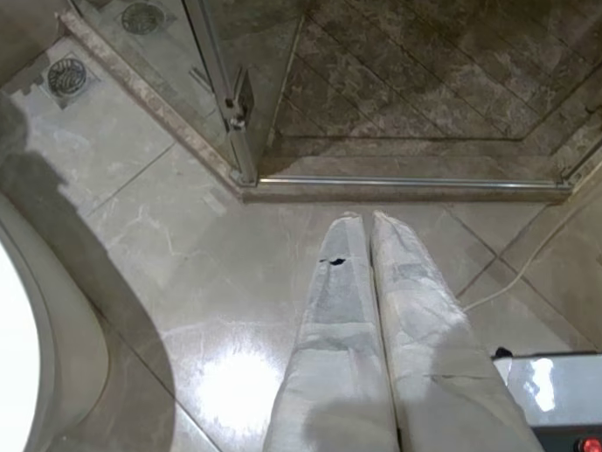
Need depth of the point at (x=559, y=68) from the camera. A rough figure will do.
117 centimeters
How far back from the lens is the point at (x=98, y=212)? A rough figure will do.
113 centimeters
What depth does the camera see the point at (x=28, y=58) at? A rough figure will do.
124 centimeters
